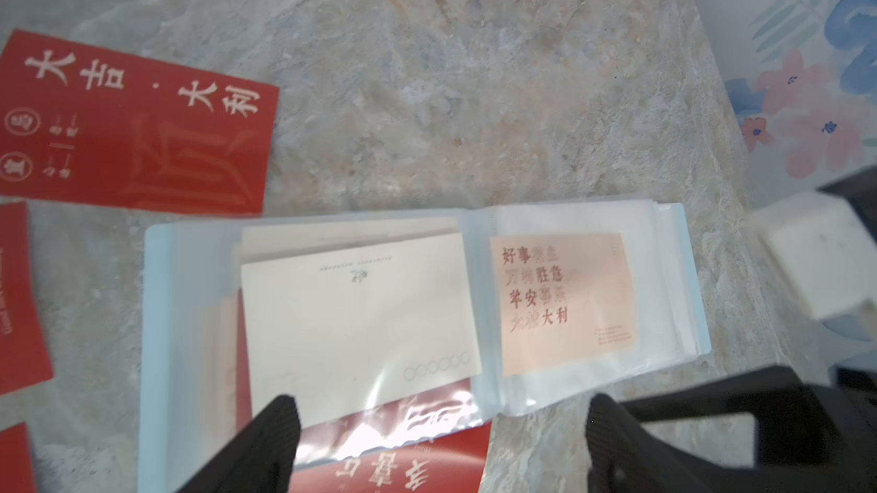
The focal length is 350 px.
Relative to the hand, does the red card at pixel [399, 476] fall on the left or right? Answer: Left
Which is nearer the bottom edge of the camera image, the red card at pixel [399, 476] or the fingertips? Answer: The red card at pixel [399, 476]
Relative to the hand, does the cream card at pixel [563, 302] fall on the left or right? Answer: Right
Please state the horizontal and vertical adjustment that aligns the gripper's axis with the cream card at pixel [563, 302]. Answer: 9.6 cm to the right; 10.2 cm down
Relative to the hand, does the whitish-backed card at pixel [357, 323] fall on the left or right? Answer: Left
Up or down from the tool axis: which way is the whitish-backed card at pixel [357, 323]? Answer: Down
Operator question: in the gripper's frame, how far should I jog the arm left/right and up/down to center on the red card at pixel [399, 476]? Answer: 2.9 cm to the left; 16.6 cm down
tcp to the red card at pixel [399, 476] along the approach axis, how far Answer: 7.1 cm
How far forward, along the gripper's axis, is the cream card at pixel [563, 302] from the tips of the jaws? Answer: 15.7 cm
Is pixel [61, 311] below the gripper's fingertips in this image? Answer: No
